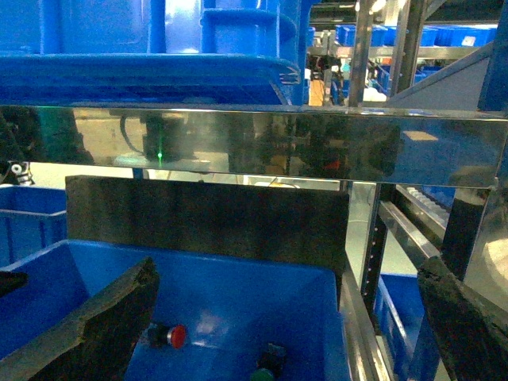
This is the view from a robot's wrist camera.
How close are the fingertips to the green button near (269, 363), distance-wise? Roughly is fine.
Roughly 0.44 metres.

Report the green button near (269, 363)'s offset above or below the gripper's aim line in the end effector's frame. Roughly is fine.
Down: 0.39 metres.

